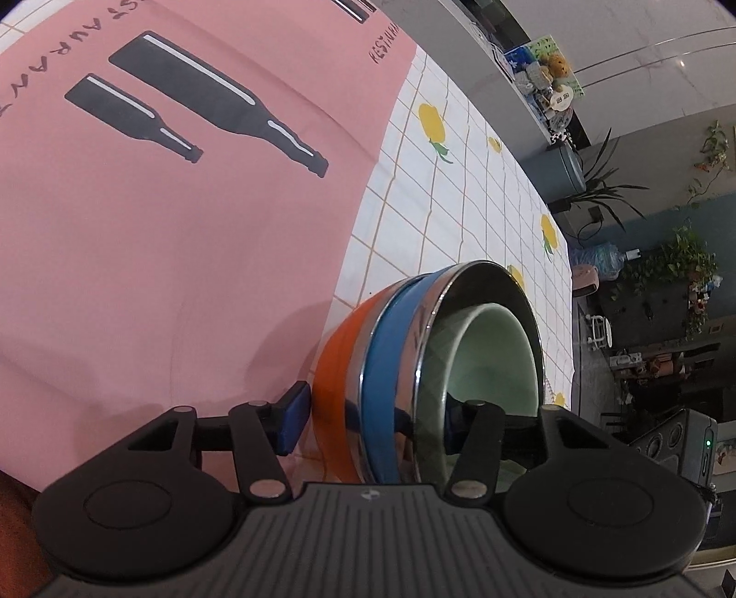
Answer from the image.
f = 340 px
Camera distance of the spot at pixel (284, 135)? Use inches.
8.1
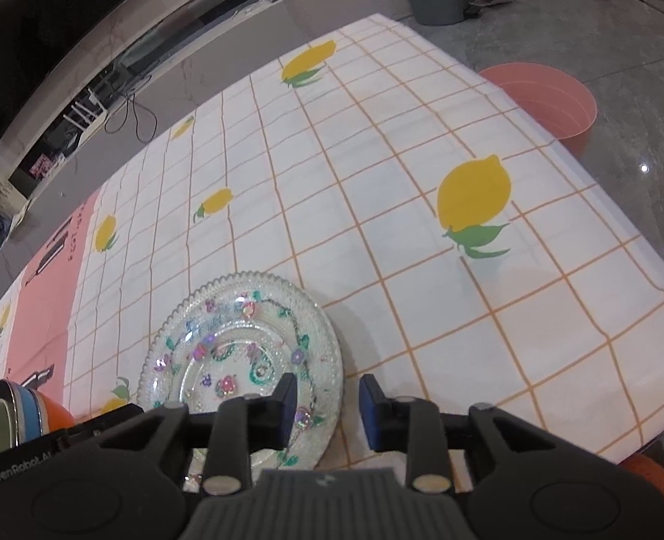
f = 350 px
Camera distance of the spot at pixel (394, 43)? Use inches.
14.6
